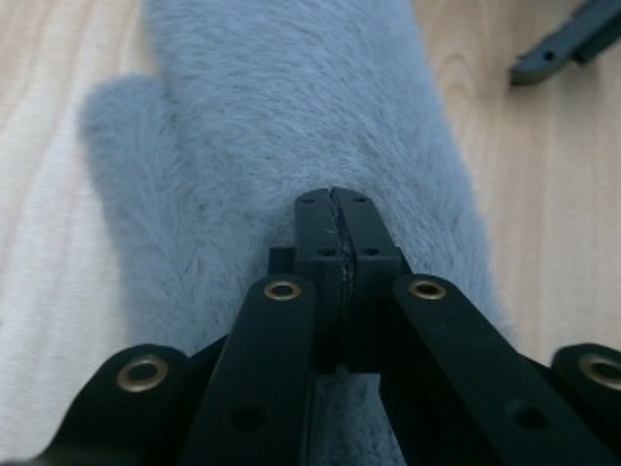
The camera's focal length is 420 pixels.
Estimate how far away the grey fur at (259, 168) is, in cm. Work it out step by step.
Actual span ≈ 11.1 cm
Endpoints: (96, 183), (455, 151)
Apparent span = √((455 − 96)² + (183 − 151)²) = 360 px
Distance = focal length × actual span ÷ apparent span = 420 × 11.1 ÷ 360 = 12.9 cm
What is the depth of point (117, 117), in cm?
12.4
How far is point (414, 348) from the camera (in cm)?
6.7
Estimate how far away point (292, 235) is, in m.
0.116
